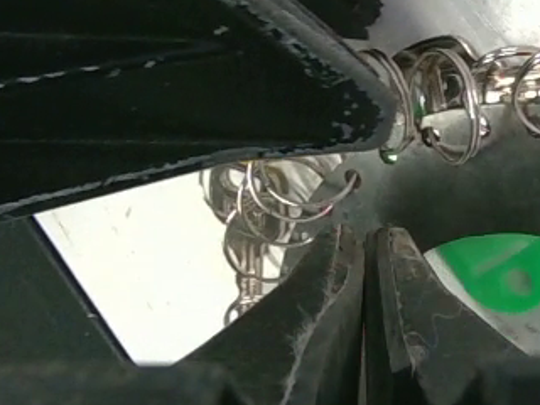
What's the z-distance of the surface at (269, 247) from the camera? Answer in a sentence. The surface at (269, 247) sits about 7.6 inches away.
depth from camera for the surface at (486, 142)
Tell me briefly. 5.7 inches or so.
Depth reading at the surface at (299, 21)? Tell me briefly. Roughly 4.2 inches from the viewpoint.
If I'm looking through this camera, how far away is the surface at (296, 299)? Tell me briefly. About 4.0 inches from the camera.
Depth to the surface at (54, 161), please. Tell me briefly. 4.8 inches from the camera.
distance camera the surface at (188, 0)
Tell me briefly. Roughly 4.0 inches.
Between the surface at (188, 0) and the surface at (54, 161), how far is it? Tell me briefly. ~1.4 inches
Along the viewing direction, how far away is the surface at (517, 167)? Answer in a sentence. Its depth is about 5.6 inches.
